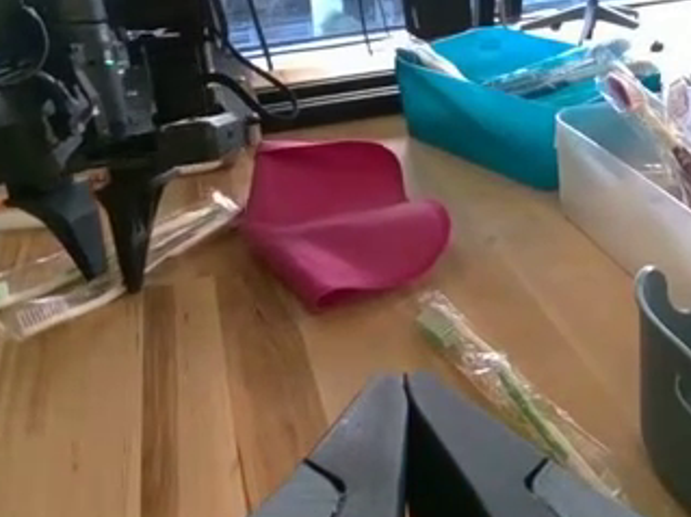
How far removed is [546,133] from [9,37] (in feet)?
1.08

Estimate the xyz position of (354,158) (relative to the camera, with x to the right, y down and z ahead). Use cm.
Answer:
(0.6, -7.0, 49.7)

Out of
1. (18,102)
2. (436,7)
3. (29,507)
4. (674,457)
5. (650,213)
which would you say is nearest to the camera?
(674,457)

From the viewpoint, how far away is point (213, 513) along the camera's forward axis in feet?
0.95

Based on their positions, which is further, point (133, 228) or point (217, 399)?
point (133, 228)

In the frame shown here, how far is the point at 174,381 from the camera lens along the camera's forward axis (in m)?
0.36

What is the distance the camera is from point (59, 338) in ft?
1.31

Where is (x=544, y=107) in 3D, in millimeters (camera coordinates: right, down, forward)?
(133, -101, 471)

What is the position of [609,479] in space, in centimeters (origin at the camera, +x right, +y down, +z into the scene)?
(11.1, 9.3, 29.0)

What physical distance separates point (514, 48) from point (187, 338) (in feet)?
1.33

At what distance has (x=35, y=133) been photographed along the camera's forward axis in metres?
0.33

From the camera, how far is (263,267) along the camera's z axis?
17.76 inches

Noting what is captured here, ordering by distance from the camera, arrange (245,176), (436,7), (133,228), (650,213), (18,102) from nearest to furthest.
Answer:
(18,102)
(650,213)
(133,228)
(245,176)
(436,7)

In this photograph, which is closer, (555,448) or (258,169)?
(555,448)

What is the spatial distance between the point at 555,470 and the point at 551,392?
28.0 centimetres

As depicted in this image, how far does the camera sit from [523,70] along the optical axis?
0.57 metres

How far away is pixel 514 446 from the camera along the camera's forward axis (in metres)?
0.08

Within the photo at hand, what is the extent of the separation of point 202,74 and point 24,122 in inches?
11.58

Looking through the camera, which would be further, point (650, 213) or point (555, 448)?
point (650, 213)

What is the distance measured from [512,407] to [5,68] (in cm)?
29.7

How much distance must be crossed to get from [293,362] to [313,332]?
1.05 inches

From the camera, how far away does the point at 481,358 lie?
1.161 feet

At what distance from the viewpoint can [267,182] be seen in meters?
0.49
